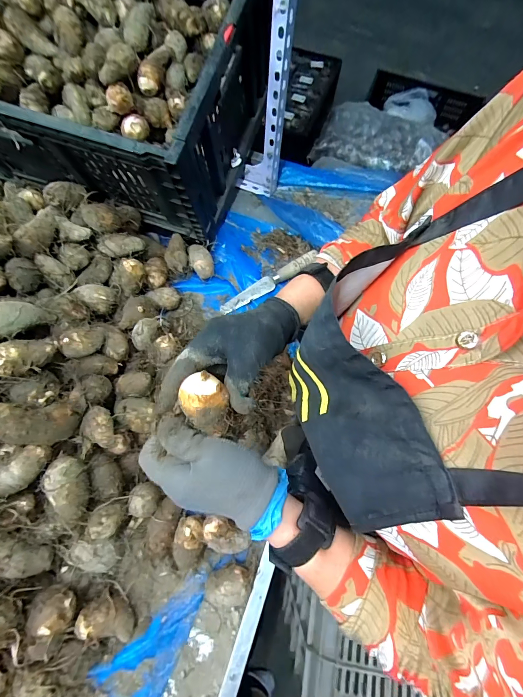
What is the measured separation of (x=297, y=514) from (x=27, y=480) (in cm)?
28.9

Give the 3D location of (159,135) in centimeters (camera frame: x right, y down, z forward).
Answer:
(-18.0, -37.7, 55.4)

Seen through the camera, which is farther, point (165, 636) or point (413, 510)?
point (165, 636)

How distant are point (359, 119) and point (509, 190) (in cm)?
178.9

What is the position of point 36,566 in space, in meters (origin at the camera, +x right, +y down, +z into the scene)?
(-0.258, 0.251, 0.360)

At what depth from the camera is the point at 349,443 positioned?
9.23 inches

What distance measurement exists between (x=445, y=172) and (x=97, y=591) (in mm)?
592

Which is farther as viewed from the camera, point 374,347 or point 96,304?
point 96,304

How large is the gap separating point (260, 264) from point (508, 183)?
1.443 feet

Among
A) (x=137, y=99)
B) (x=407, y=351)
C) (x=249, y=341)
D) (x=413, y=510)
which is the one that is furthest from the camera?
(x=137, y=99)

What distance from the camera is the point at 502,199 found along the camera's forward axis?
18.4 centimetres

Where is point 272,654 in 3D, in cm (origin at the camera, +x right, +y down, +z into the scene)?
(3.6, 105.2, 107.8)

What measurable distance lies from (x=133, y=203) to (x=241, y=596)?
0.611 meters

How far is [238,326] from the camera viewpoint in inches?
11.44

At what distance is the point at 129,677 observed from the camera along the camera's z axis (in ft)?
1.264

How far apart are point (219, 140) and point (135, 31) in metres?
0.211

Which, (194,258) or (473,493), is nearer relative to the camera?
(473,493)

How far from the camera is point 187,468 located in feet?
0.847

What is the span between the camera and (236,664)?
37.1 centimetres

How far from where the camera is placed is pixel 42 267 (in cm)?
47.0

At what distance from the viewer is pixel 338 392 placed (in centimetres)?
25.5

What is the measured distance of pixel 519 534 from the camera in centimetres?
15.0

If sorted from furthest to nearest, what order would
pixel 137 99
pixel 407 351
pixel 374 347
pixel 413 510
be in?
pixel 137 99 > pixel 374 347 > pixel 407 351 > pixel 413 510
